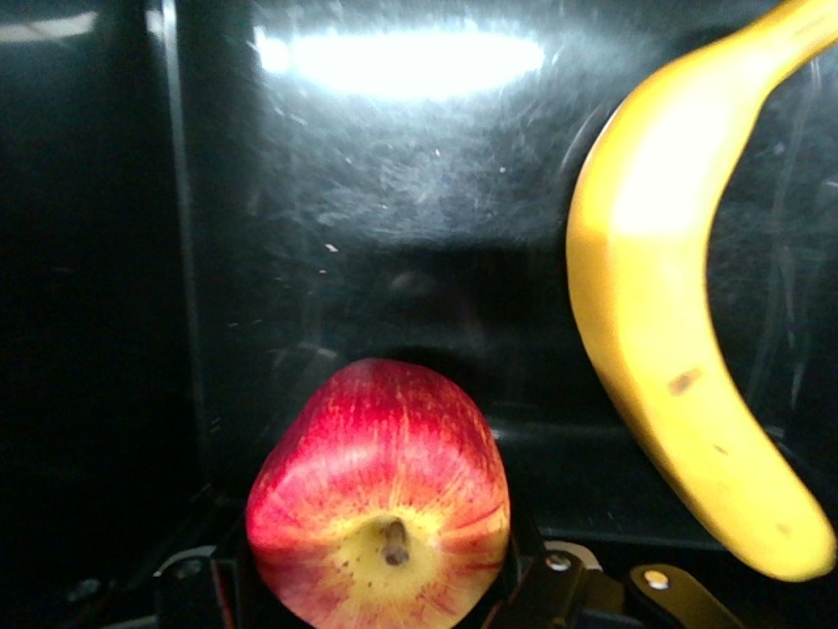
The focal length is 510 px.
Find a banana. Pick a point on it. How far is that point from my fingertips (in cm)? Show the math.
Where the fingertips would meet: pixel (391, 512), depth ≈ 16.4 cm
Banana: pixel (661, 160), depth ≈ 13.9 cm
Ahead = object depth − fingertip depth = 13.9 − 16.4 = -2.5 cm
Right of the fingertips ≈ 7.6 cm
Down from the fingertips ≈ -10.6 cm
Total distance = √(ahead² + right² + down²) = √((-2.5)² + 7.6² + (-10.6)²) = 13.3 cm
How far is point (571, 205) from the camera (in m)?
0.175
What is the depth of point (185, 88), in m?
0.170
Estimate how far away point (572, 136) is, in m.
0.169
